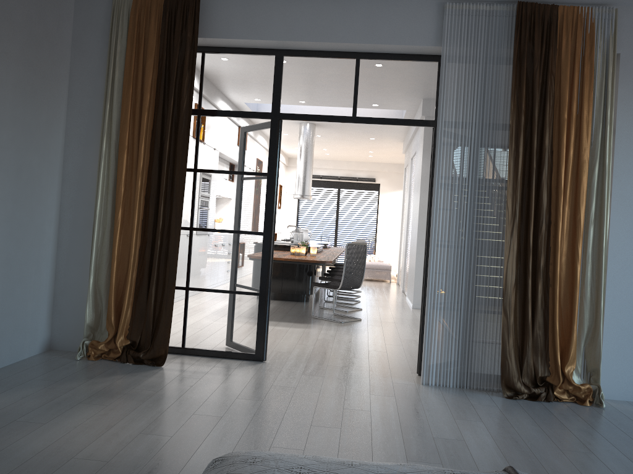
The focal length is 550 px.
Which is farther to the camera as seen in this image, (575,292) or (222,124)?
(222,124)

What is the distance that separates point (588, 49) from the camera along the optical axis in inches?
167

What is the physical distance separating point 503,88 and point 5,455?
404cm

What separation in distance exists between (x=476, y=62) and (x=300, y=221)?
13.4 m

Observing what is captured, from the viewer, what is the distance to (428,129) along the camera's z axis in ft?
28.7

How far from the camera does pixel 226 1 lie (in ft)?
15.0

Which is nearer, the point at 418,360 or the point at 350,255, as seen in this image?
the point at 418,360

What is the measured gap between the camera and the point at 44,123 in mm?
4369

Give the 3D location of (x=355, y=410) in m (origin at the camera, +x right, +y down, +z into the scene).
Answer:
(0.26, 1.23, 3.60)

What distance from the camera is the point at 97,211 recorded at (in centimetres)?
450

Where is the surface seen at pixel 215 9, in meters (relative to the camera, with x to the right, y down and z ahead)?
(-0.84, -1.78, 4.57)

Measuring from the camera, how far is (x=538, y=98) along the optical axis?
4.25 m

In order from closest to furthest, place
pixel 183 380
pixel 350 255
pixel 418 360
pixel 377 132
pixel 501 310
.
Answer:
1. pixel 183 380
2. pixel 501 310
3. pixel 418 360
4. pixel 350 255
5. pixel 377 132

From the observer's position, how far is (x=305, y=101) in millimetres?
4717

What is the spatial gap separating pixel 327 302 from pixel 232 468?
7.08m

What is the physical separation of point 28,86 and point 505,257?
3.82m

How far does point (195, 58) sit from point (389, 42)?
5.16 ft

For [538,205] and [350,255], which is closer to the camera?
[538,205]

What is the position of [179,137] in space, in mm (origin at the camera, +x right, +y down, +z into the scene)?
(-1107, -686, 4430)

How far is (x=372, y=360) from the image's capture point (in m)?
5.01

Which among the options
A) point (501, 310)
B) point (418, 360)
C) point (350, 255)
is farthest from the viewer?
point (350, 255)

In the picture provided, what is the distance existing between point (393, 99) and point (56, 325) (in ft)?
11.3

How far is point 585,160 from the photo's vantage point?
13.7 ft
